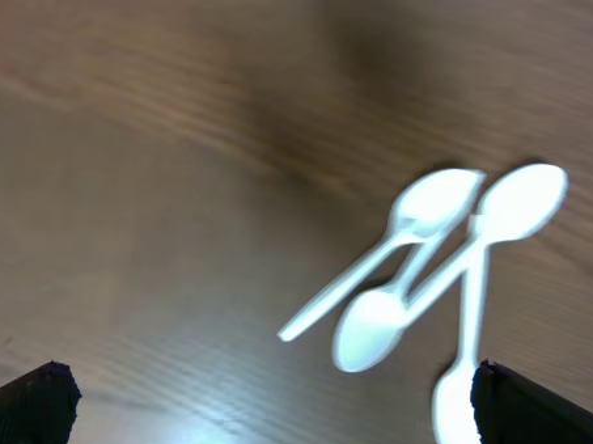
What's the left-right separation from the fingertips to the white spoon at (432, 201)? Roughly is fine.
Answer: Right by 0.12m
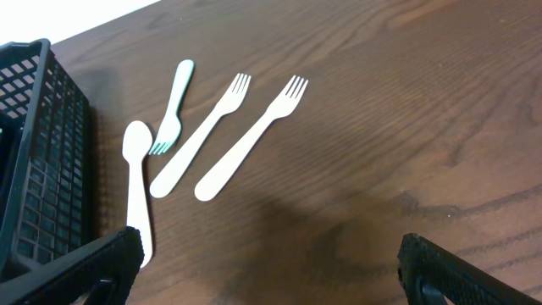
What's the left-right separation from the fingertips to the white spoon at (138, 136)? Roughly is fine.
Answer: Left by 0.15m
